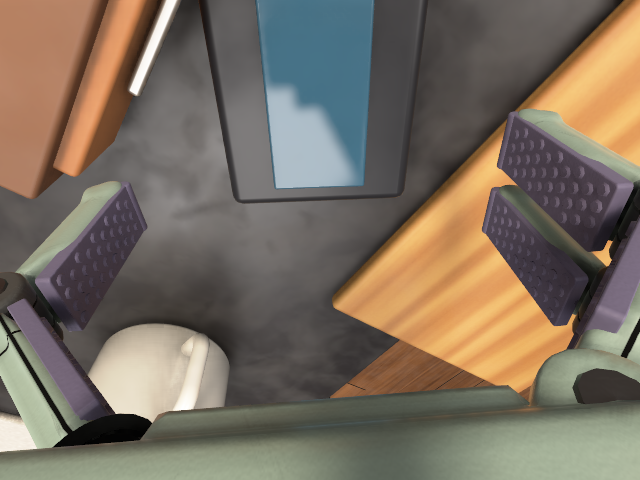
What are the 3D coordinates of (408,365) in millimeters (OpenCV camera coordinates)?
(386, 547, 1654)

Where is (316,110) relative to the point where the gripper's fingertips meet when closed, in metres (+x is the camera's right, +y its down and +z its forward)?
(0.000, -0.046, 0.055)

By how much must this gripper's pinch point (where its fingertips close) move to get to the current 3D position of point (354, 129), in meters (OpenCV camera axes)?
(0.019, -0.038, 0.061)

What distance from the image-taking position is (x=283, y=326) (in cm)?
30.9

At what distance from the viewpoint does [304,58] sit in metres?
0.170

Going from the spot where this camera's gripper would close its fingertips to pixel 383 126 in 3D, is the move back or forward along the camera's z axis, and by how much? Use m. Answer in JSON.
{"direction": "forward", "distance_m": 0.064}

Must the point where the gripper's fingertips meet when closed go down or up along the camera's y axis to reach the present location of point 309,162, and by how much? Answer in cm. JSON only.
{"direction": "up", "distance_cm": 2.4}

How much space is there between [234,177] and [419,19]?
117mm

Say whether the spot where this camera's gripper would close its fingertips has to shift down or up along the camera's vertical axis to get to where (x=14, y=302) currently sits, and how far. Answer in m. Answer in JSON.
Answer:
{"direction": "down", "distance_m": 0.030}

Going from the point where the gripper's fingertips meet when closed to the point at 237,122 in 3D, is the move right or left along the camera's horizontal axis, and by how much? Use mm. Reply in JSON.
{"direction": "left", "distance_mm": 40}

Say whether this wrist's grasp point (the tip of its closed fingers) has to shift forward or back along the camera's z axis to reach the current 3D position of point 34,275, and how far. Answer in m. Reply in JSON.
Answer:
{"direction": "back", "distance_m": 0.039}

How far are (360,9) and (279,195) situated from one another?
99 millimetres

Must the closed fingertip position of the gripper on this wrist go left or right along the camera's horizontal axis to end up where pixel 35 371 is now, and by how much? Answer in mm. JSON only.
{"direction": "left", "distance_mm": 48}

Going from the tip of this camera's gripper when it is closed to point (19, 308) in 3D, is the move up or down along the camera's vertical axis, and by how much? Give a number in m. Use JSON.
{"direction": "down", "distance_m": 0.031}

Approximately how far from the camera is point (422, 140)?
220 mm

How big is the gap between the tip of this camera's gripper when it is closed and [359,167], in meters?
0.080

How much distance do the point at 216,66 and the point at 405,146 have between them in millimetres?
101

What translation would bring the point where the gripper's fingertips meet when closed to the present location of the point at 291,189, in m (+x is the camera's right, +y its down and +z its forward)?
(-0.015, -0.011, 0.083)

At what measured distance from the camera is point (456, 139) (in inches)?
8.67

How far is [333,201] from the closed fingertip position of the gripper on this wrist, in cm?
11.3
